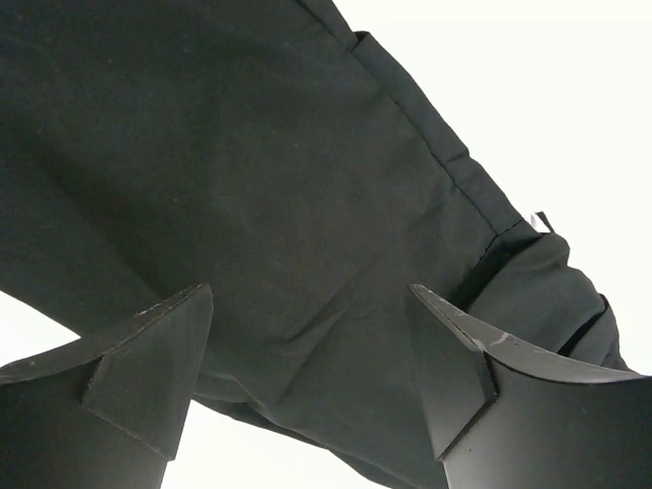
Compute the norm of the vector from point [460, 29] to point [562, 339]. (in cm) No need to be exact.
Approx. 26 cm.
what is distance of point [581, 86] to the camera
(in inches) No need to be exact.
Approx. 13 in.
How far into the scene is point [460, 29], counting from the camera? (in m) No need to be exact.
Approx. 0.28 m.
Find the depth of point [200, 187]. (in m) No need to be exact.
Approx. 0.22 m.
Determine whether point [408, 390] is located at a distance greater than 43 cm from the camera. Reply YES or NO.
NO.
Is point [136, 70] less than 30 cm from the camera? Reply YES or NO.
YES.
